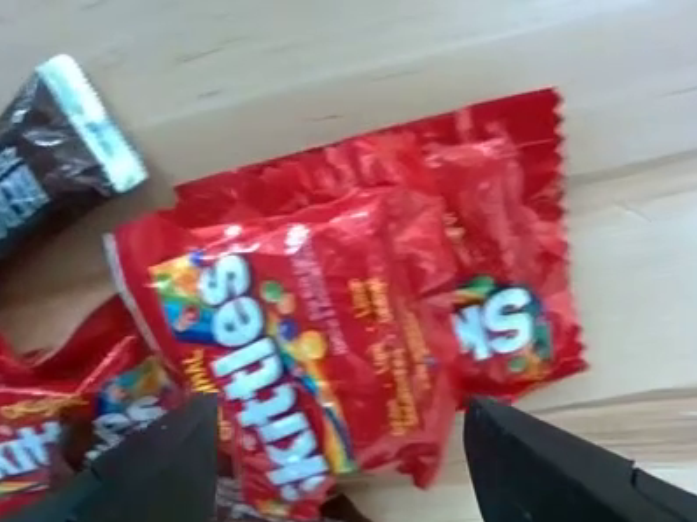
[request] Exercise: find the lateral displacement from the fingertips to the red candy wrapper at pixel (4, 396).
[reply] left by 7.8 cm
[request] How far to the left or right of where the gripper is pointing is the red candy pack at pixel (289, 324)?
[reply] left by 1.1 cm
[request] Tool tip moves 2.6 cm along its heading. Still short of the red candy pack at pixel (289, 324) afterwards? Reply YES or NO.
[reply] NO
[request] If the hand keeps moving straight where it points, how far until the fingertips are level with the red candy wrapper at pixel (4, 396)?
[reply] 2.2 cm
